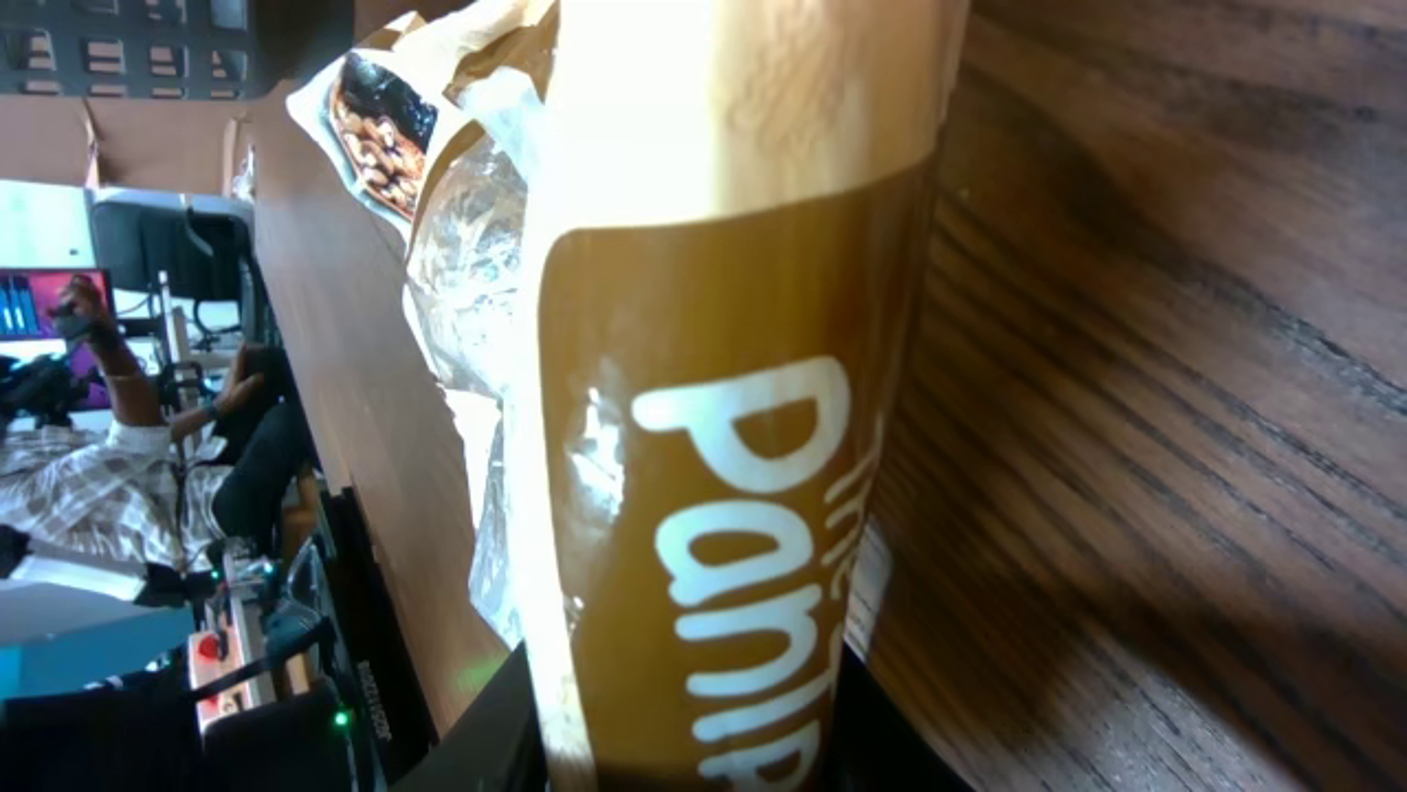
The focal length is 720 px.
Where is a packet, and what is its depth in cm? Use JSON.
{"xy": [730, 196], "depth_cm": 5.2}
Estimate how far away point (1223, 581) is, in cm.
8.2
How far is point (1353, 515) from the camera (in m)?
0.07
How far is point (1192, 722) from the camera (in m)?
0.09
